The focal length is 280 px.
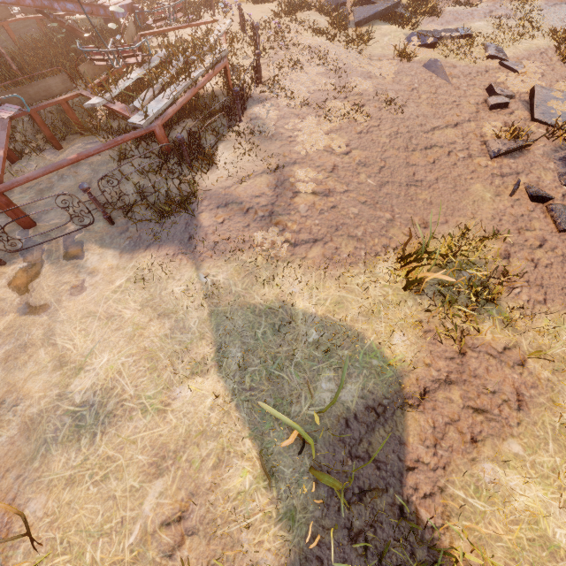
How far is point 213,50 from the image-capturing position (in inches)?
294

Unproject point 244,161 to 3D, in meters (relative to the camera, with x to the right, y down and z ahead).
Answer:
(-0.85, -2.67, 6.22)

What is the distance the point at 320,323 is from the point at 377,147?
14.7 ft

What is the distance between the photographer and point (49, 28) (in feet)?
34.7

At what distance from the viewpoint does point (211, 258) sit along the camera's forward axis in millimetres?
4875

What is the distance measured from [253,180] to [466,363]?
496 cm

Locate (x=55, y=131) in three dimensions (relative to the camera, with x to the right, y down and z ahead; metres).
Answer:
(-6.23, -4.15, 7.75)

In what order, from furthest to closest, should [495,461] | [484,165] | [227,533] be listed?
[484,165] → [495,461] → [227,533]

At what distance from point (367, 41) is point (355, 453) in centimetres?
1238

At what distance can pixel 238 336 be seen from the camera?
164 inches

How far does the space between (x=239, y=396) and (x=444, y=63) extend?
11565mm

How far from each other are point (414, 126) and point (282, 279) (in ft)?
17.4

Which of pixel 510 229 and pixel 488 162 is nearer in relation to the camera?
pixel 510 229

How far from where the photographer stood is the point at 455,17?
10992 mm

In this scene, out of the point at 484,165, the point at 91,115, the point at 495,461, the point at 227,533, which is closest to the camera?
the point at 227,533

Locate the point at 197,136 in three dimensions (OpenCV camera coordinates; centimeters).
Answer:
(-189, -325, 628)

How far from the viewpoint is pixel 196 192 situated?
5566mm

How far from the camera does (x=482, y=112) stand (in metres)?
7.52

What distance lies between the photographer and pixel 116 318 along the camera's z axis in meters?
4.45

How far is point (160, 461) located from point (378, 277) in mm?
4132

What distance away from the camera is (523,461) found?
130 inches

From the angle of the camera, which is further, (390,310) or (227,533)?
(390,310)

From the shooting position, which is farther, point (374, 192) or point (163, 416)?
point (374, 192)
